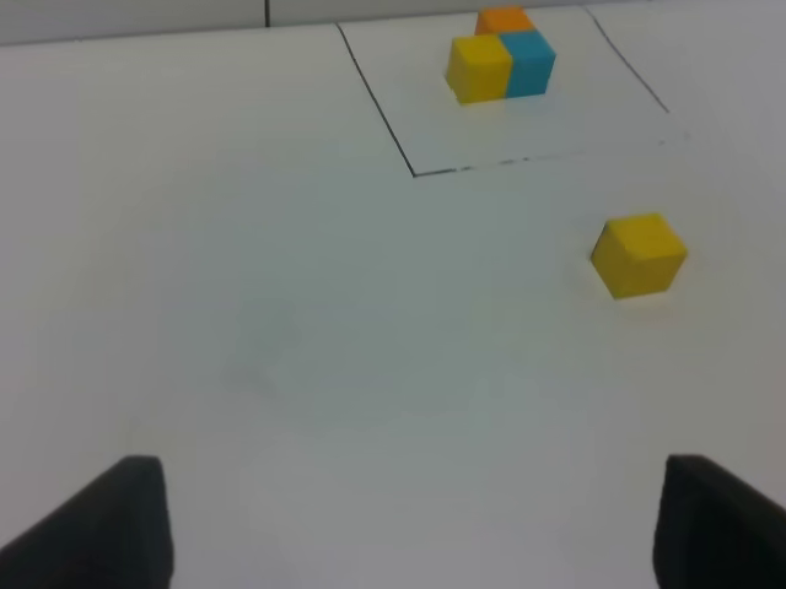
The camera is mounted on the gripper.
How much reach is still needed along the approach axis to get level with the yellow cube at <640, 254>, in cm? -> 33.7 centimeters
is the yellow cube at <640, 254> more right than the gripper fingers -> Yes
